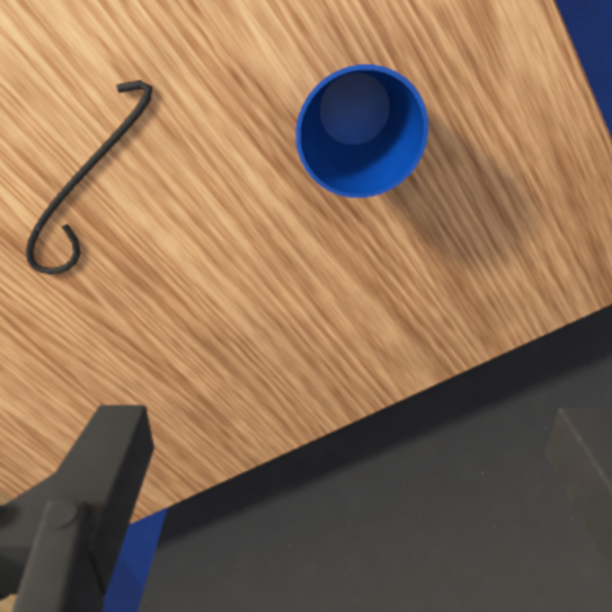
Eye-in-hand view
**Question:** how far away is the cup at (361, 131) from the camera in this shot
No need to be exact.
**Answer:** approx. 40 centimeters

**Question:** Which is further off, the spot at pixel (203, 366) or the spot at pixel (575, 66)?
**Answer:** the spot at pixel (203, 366)

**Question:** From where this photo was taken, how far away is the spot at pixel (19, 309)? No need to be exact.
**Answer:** approx. 51 centimeters

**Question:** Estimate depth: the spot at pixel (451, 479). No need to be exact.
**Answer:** approx. 62 centimeters

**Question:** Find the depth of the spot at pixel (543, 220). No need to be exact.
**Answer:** approx. 44 centimeters

